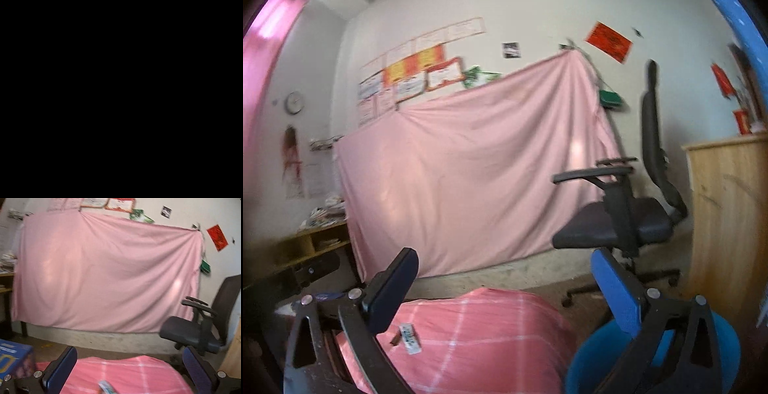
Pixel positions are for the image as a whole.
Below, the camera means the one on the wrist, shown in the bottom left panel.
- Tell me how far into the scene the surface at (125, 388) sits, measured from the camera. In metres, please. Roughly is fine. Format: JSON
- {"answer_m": 0.23}
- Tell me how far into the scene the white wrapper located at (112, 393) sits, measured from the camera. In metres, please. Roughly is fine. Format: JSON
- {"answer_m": 0.21}
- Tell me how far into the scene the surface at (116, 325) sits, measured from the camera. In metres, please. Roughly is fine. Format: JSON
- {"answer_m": 1.13}
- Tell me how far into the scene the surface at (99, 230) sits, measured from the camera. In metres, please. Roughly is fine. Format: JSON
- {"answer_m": 1.03}
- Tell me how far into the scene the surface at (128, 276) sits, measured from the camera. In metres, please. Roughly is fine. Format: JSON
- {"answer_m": 1.10}
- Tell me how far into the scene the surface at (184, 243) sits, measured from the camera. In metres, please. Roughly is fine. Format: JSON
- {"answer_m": 1.08}
